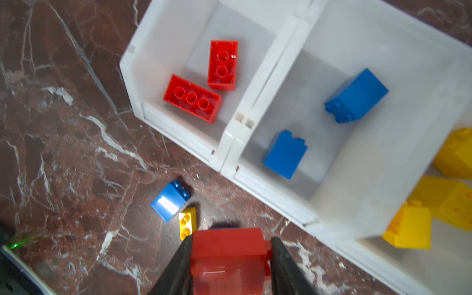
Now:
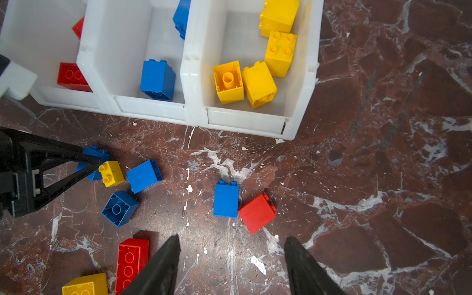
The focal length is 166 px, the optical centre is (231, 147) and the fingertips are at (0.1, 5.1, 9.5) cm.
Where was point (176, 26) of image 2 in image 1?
[327, 106]
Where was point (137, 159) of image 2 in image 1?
[218, 216]
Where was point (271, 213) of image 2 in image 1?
out of view
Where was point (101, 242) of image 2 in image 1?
[152, 280]
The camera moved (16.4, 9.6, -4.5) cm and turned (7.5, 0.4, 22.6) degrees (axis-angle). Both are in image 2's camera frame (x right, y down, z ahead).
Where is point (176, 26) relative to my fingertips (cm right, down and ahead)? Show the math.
Same point in image 1: (327, 106)
Lens distortion: small
Without the rotation = (327, 106) rotated by (-7.5, -0.4, -22.6) degrees = (304, 96)
Disparity in x = 304 − 176 = 128 px
Pixels from centre = 304 − 231 = 73 px
Depth = (focal length × move right − pixels from centre × move ahead) / disparity = (166 × 16.4 − 73 × (-4.5)) / 128 = (2722.4 − (-328.5)) / 128 = 3050.9 / 128 = 23.8 cm
Right of the camera ≈ -7.8 cm
Down from the camera ≈ -16.2 cm
Offset = (right, down, depth) − fingertips = (-7.8, -16.2, 23.8) − (0.1, 5.1, 9.5) = (-7.9, -21.3, 14.3) cm
Between the fingers? no
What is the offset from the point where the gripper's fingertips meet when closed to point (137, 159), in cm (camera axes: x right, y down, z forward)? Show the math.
Same point in image 1: (218, 216)
Lens distortion: small
Without the rotation = (218, 216) rotated by (-7.5, -0.4, -22.6) degrees = (250, 242)
Disparity in x = 250 − 137 = 113 px
Pixels from centre = 250 − 231 = 19 px
Depth = (focal length × move right − pixels from centre × move ahead) / disparity = (166 × 16.4 − 19 × (-4.5)) / 113 = (2722.4 − (-85.5)) / 113 = 2807.9 / 113 = 24.8 cm
Right of the camera ≈ -13.9 cm
Down from the camera ≈ 1.6 cm
Offset = (right, down, depth) − fingertips = (-13.9, 1.6, 24.8) − (0.1, 5.1, 9.5) = (-14.0, -3.5, 15.3) cm
Between the fingers? no
